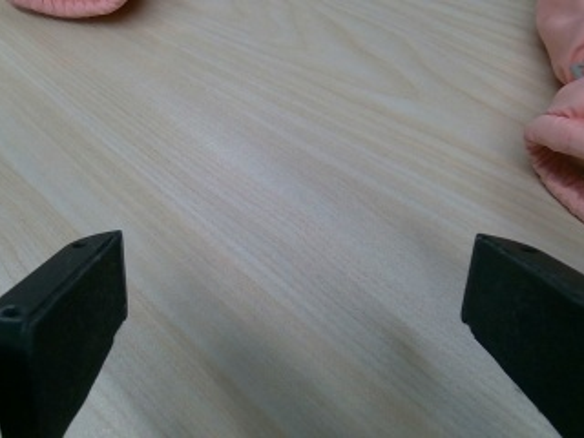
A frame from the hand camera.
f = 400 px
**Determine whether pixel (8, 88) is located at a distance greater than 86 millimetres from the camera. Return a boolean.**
true

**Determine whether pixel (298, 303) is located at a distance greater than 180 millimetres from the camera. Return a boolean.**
false

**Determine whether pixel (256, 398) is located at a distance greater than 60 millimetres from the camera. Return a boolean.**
true

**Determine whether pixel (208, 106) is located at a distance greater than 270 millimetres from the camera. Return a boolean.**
false

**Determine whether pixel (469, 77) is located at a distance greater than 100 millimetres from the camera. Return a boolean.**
true

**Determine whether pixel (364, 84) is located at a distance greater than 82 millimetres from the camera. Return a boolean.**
true

